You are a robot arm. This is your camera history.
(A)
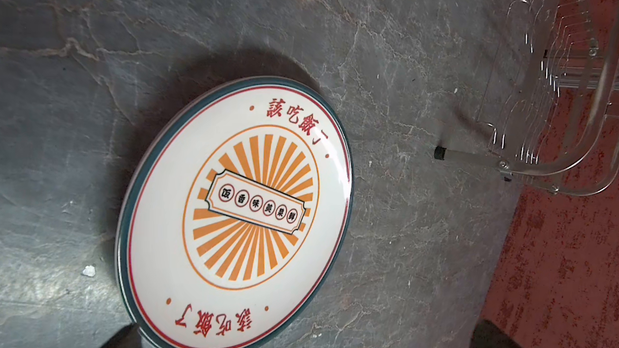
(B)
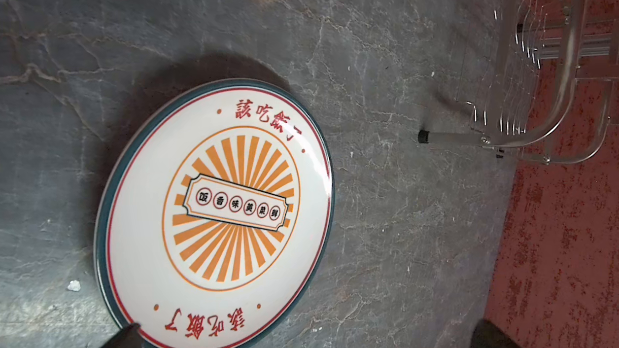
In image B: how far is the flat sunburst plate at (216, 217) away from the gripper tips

5.9 inches

